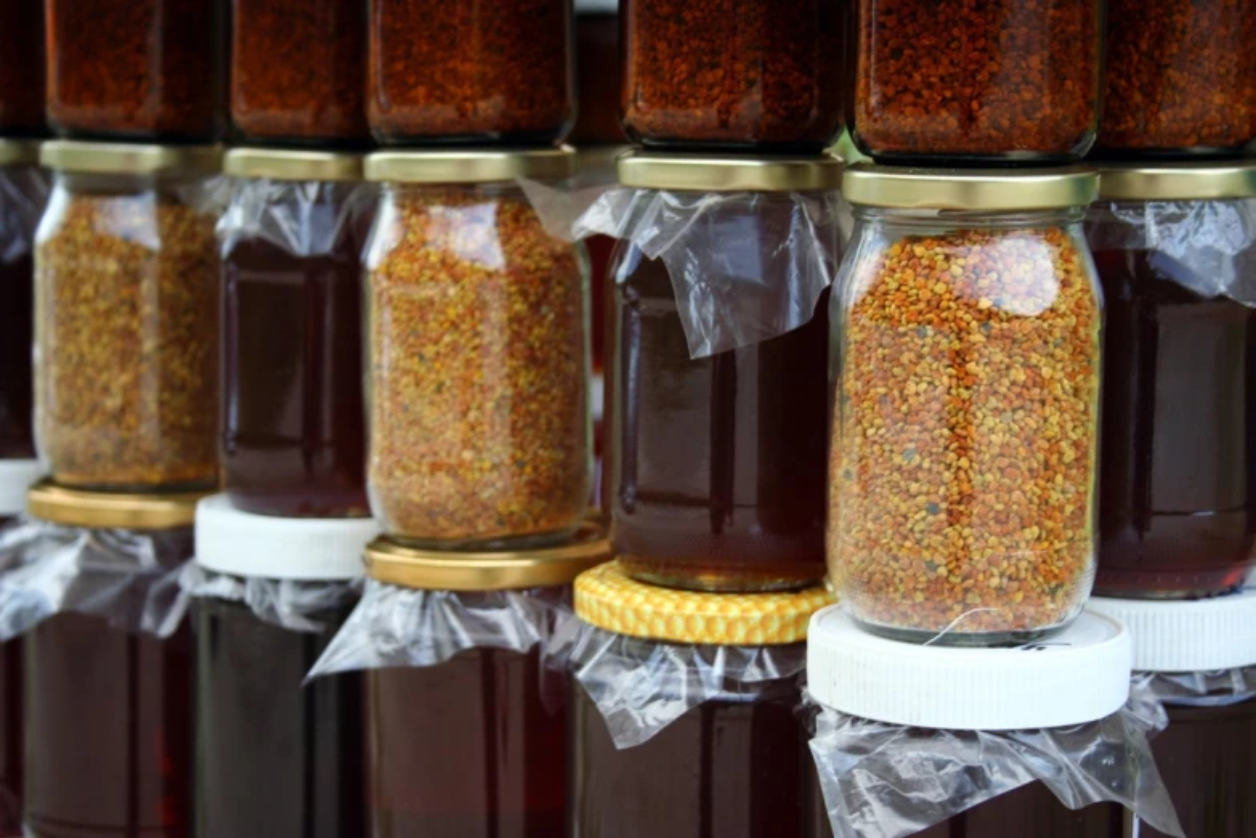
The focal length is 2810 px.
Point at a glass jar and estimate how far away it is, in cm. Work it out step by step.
Pixel: (964, 403)
Endpoints: (958, 641), (971, 172)
Size in pixels = sqrt((971 - 958)**2 + (641 - 172)**2) = 469 px
Real size ~ 12.8 cm
Distance from the camera = focal length * real size / size in pixels = 2810 * 12.8 / 469 = 76.7 cm
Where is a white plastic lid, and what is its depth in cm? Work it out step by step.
Pixel: (971, 676)
Endpoints: (807, 673), (1128, 679)
Size in pixels = sqrt((1128 - 807)**2 + (679 - 673)**2) = 321 px
Real size ~ 8.8 cm
Distance from the camera = focal length * real size / size in pixels = 2810 * 8.8 / 321 = 77.0 cm
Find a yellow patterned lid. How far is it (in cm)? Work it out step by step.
Pixel: (695, 610)
Endpoints: (576, 601), (830, 604)
Size in pixels = sqrt((830 - 576)**2 + (604 - 601)**2) = 254 px
Real size ~ 7.5 cm
Distance from the camera = focal length * real size / size in pixels = 2810 * 7.5 / 254 = 83.0 cm
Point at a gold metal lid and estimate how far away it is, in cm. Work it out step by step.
Pixel: (968, 187)
Endpoints: (842, 187), (1096, 190)
Size in pixels = sqrt((1096 - 842)**2 + (190 - 187)**2) = 254 px
Real size ~ 6.9 cm
Distance from the camera = focal length * real size / size in pixels = 2810 * 6.9 / 254 = 76.3 cm
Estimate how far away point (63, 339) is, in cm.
102.0
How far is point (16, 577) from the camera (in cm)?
105.5
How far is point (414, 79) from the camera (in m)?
0.889
